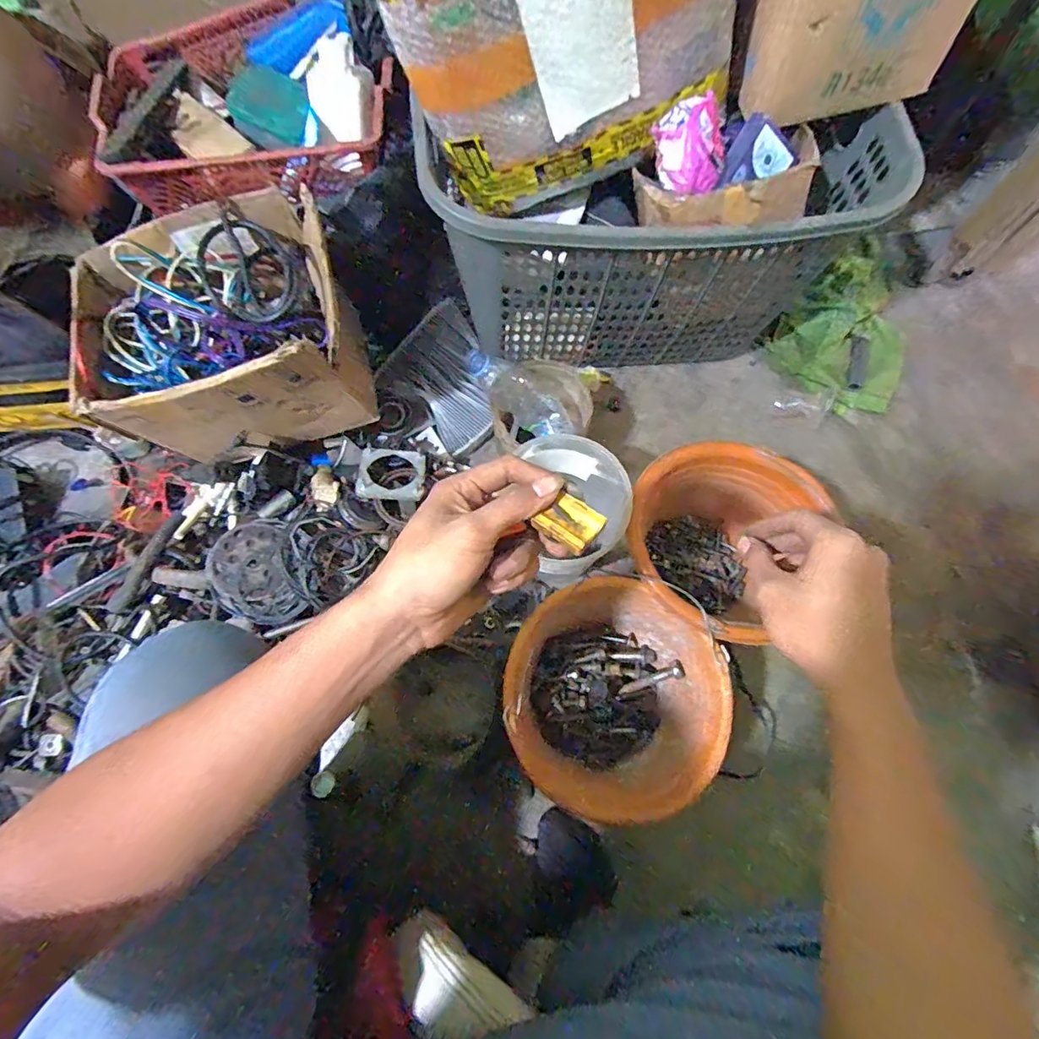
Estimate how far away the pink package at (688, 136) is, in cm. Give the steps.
Endpoints: (693, 95), (692, 195)
True size ≈ 11.3 cm
Size in pixels = sqrt((693 - 692)^2 + (195 - 95)^2) = 100 px
Focal length ≈ 500 px
Depth = focal length * true size / size in pixels = 500 * 11.3 / 100 = 56.5 cm
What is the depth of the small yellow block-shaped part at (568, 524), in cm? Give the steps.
Endpoints: (535, 515), (586, 551)
True size ≈ 3.8 cm
Size in pixels = sqrt((586 - 535)^2 + (551 - 515)^2) = 62 px
Depth = focal length * true size / size in pixels = 500 * 3.8 / 62 = 30.6 cm
